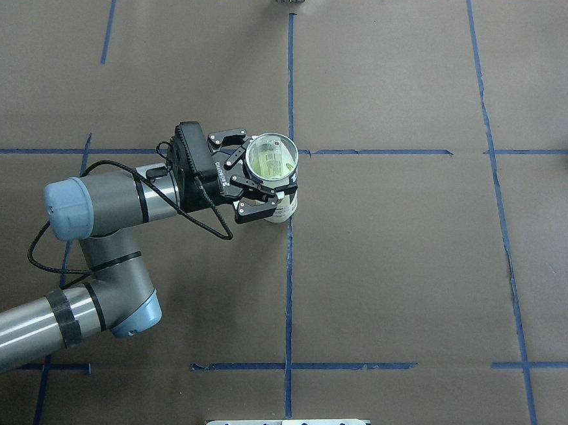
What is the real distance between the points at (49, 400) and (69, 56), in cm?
68.7
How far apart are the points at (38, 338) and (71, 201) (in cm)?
18.8
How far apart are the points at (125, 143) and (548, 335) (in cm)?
85.4
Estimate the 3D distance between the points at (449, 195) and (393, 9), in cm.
46.2
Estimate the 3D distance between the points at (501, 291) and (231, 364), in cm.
48.5
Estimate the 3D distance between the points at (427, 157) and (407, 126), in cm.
7.9
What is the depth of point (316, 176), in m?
0.88
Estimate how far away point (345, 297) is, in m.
0.80
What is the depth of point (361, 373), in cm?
75.5
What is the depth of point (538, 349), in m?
0.77
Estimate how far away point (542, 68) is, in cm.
97.7
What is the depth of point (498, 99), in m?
0.94
